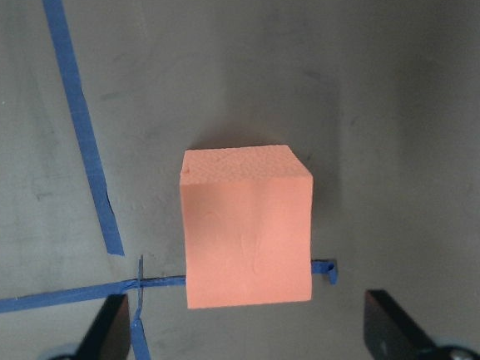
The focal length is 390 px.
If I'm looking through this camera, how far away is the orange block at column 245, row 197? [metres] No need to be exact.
0.17 metres

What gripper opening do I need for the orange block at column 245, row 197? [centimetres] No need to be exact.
6 centimetres

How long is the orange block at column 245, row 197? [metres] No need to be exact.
0.08 metres

